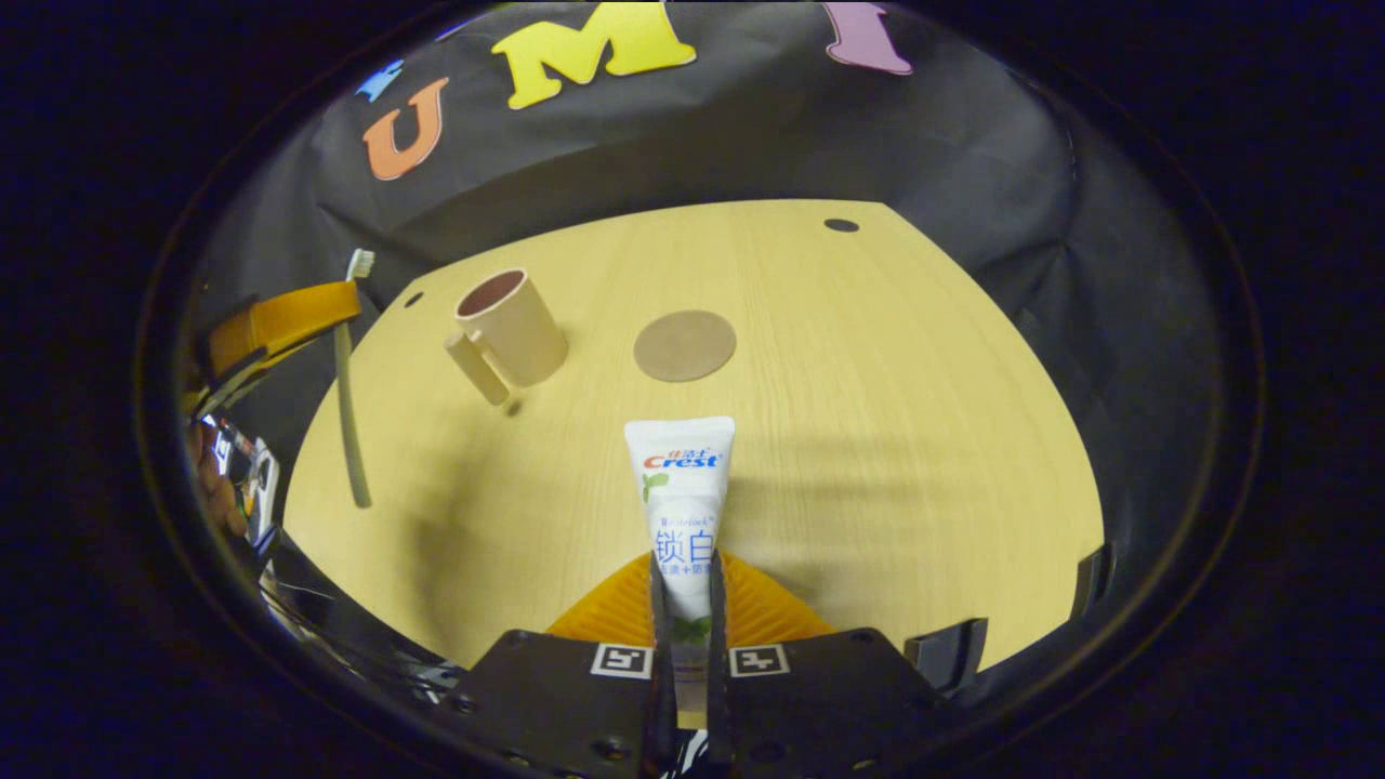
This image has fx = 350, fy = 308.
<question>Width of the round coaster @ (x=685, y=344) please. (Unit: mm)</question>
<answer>It's about 92 mm across.</answer>
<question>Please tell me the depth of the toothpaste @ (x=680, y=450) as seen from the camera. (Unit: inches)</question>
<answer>5.8 in.</answer>
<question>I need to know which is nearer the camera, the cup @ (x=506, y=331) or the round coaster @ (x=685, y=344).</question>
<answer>The cup is in front.</answer>
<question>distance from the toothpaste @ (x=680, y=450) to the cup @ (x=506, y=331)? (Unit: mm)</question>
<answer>208 mm</answer>
